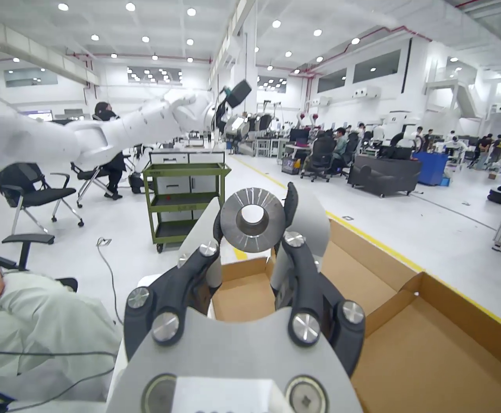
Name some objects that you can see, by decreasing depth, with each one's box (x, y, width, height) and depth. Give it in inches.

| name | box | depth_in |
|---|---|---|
| computer monitor | [296, 135, 12, 12] | 179.8 |
| black office chair | [332, 132, 27, 48] | 171.1 |
| black office chair | [300, 136, 35, 46] | 168.5 |
| blue box | [413, 152, 35, 33] | 143.7 |
| white drawer cabinet | [160, 210, 32, 12] | 79.9 |
| white drawer cabinet | [191, 176, 27, 17] | 74.1 |
| white drawer cabinet | [157, 176, 33, 19] | 73.0 |
| green tool cart | [143, 163, 88, 90] | 72.8 |
| white drawer cabinet | [189, 152, 36, 11] | 72.0 |
| white drawer cabinet | [150, 152, 38, 12] | 68.8 |

